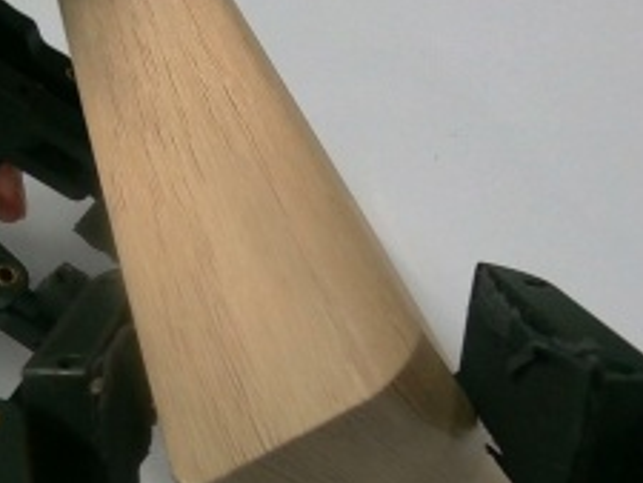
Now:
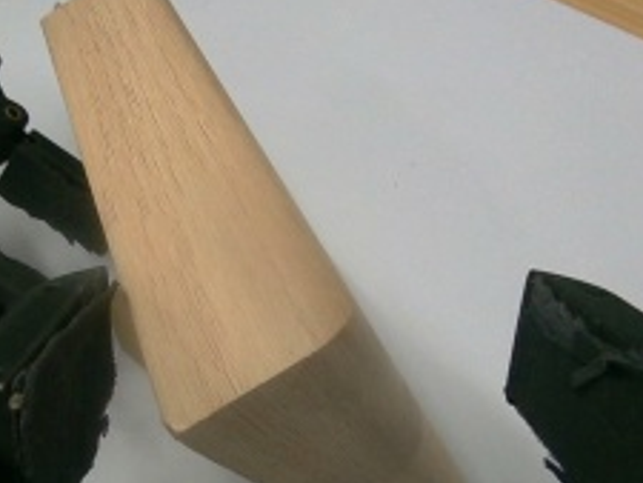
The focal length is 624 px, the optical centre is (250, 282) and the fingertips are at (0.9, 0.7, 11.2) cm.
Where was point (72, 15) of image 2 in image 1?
out of view
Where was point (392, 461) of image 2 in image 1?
out of view
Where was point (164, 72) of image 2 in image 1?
[185, 26]
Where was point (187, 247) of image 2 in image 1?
[207, 248]
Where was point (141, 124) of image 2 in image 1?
[157, 90]
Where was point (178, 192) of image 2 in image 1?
[198, 177]
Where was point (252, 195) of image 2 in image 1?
[290, 183]
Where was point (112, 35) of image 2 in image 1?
out of view
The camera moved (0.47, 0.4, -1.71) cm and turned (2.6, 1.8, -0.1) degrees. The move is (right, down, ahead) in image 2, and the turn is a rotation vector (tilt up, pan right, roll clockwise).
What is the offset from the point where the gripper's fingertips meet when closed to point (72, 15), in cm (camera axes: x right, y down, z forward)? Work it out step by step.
In image 1: out of view, so can't triangulate
Depth by eye ~ 15.0 cm
Right of the camera = (x - centre x) * depth / focal length = (72 - 250) * 15.0 / 624 = -4.3 cm
Down from the camera = (y - centre y) * depth / focal length = (15 - 282) * 15.0 / 624 = -6.4 cm
From the fingertips = (right, down, depth) - fingertips = (-4.3, -6.4, 15.0) - (0.9, 0.7, 11.2) = (-5.2, -7.1, 3.8) cm
If I closed now, would that point be between the fingertips? no
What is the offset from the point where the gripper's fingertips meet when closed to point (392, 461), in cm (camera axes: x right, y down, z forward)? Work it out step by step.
In image 1: out of view, so can't triangulate
Depth by eye ~ 12.0 cm
Right of the camera = (x - centre x) * depth / focal length = (392 - 250) * 12.0 / 624 = 2.7 cm
Down from the camera = (y - centre y) * depth / focal length = (461 - 282) * 12.0 / 624 = 3.4 cm
From the fingertips = (right, down, depth) - fingertips = (2.7, 3.4, 12.0) - (0.9, 0.7, 11.2) = (1.8, 2.7, 0.8) cm
If I closed now, would that point be between the fingertips? no
